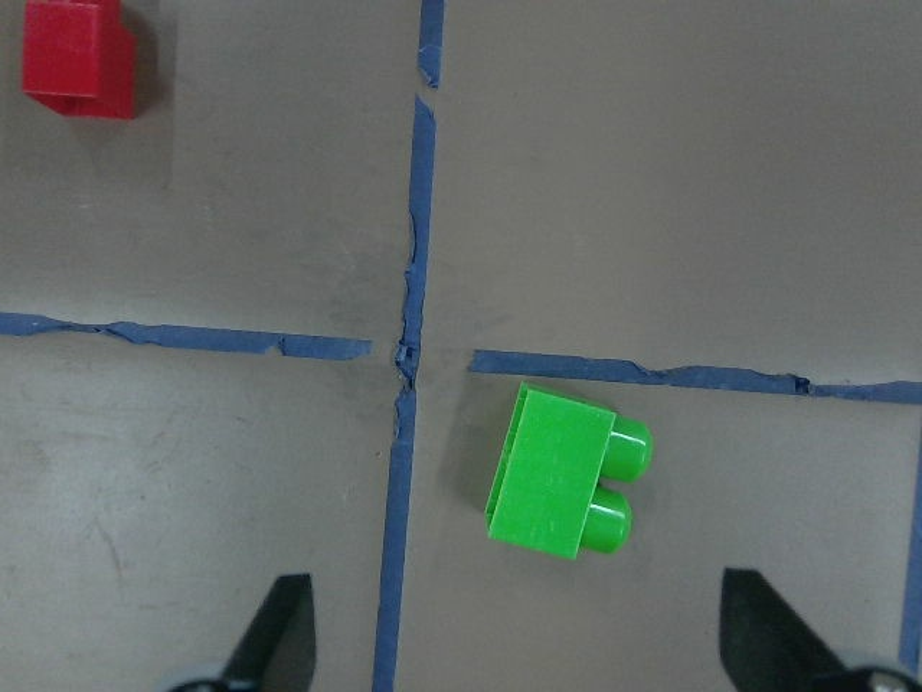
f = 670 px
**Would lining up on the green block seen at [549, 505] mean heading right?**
Yes.

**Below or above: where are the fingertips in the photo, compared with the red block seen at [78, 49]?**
In the photo, the fingertips are below the red block seen at [78, 49].

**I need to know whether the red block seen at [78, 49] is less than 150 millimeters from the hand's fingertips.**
No.

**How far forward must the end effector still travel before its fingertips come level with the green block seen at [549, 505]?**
It's 11.0 centimeters.

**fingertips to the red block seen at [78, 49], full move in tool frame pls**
Shift 16.8 centimeters to the left, 16.7 centimeters up and 12.3 centimeters forward.

